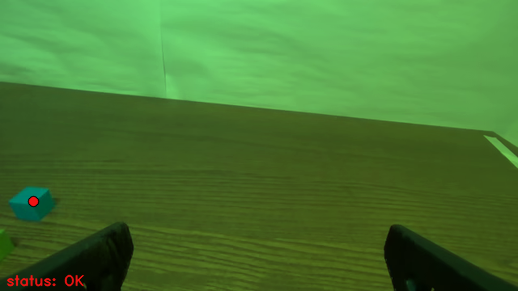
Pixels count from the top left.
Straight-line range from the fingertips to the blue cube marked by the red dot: 0.317 m.
